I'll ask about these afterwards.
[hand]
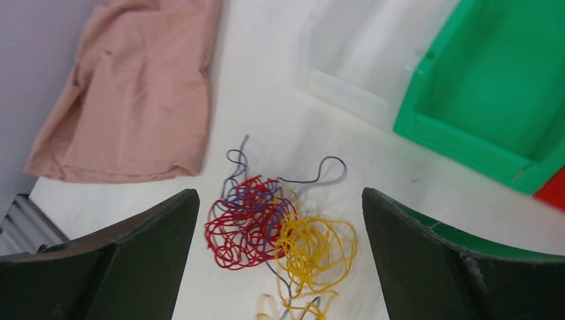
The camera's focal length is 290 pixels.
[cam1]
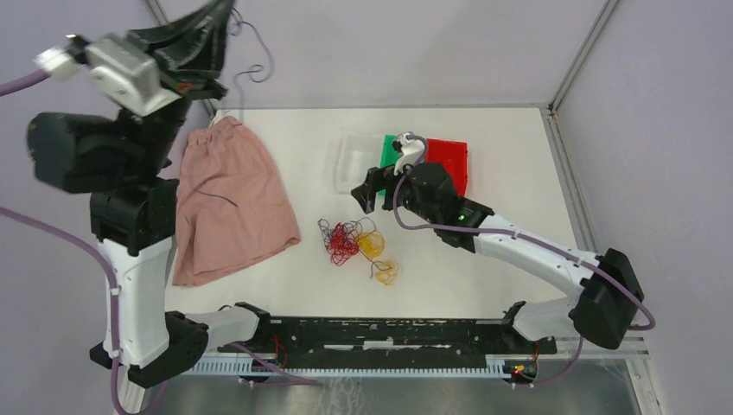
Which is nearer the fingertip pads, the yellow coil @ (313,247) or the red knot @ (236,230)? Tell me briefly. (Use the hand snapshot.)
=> The yellow coil is the closer one.
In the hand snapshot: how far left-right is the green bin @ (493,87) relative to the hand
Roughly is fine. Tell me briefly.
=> It's 21 cm right.
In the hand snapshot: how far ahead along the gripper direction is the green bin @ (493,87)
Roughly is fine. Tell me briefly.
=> Close to 15 cm.
